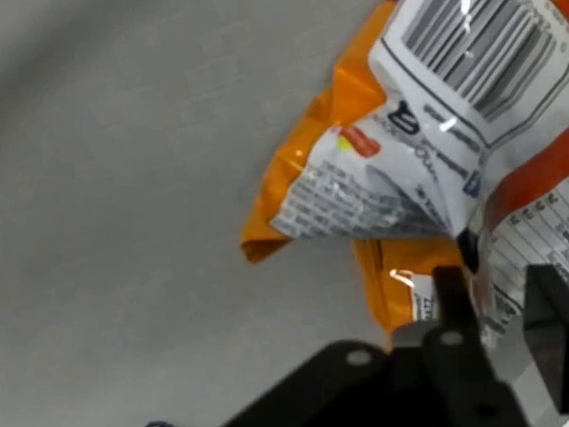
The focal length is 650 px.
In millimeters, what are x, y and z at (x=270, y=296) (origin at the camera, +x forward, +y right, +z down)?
(241, -5, 31)

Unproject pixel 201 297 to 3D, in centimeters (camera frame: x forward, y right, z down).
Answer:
(24.5, -3.0, 3.1)

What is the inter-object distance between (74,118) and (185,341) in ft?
0.314

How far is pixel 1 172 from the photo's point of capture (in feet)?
0.739

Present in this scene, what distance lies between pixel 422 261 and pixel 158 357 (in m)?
0.130

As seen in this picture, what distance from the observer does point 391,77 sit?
0.146m

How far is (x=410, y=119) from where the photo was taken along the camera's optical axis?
0.147 meters

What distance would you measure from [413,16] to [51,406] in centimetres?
23.2

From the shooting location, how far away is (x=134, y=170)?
0.218m

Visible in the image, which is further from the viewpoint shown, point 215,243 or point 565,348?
point 215,243

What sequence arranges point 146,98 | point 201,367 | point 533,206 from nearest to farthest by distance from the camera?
point 533,206, point 146,98, point 201,367

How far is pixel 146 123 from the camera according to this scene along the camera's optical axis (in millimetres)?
208

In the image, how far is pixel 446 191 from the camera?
0.148m

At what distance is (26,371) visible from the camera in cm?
27.9

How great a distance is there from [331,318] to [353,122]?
0.353 ft

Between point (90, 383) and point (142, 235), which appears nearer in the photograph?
point (142, 235)

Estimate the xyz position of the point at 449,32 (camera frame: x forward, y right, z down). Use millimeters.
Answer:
(139, 36, -39)

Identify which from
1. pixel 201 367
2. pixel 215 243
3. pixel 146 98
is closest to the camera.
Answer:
pixel 146 98

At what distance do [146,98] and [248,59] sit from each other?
0.111ft

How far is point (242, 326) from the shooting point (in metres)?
0.251

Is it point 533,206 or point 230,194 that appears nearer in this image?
point 533,206

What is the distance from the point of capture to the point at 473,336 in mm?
115

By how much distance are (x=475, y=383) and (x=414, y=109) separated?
6.9 centimetres
